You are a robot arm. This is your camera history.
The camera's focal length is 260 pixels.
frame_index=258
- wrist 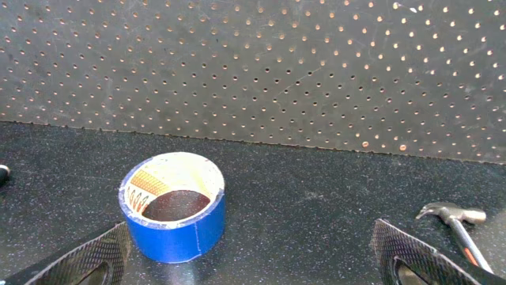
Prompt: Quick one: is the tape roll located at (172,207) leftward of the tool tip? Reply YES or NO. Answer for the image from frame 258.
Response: YES

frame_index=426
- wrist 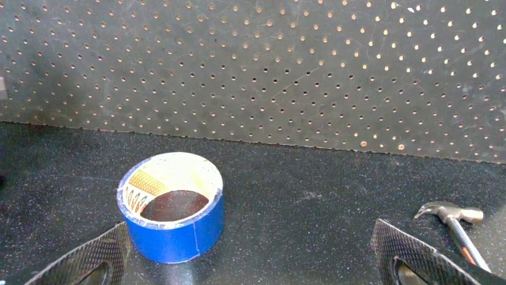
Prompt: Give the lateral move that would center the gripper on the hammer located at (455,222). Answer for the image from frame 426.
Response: right 19.0 cm

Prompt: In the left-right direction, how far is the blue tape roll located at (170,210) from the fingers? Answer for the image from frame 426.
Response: left 9.3 cm

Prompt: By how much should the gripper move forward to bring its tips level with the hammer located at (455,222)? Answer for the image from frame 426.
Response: 11.1 cm

